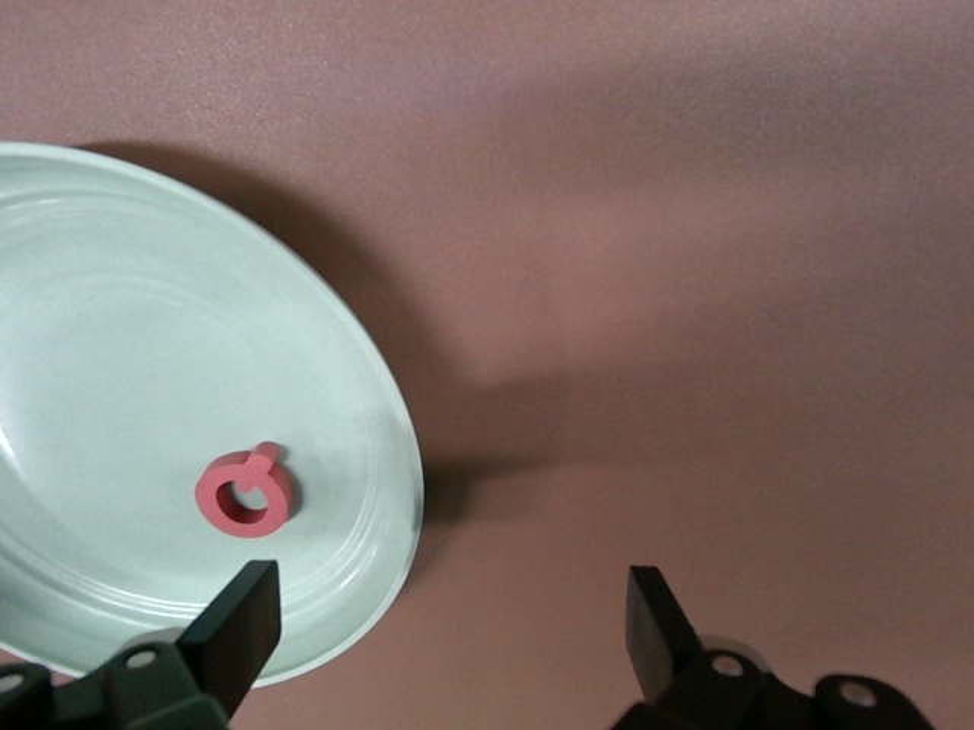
### Should the gripper go up or down in the frame to approach the mint green plate at pixel (122, 335)?
up

### Determine whether the gripper fingers lie to the left or right of the mint green plate at pixel (122, 335) in image coordinates.
right

### Which sideways move, left or right, lines the gripper up with the red letter at pixel (244, 493)?
left

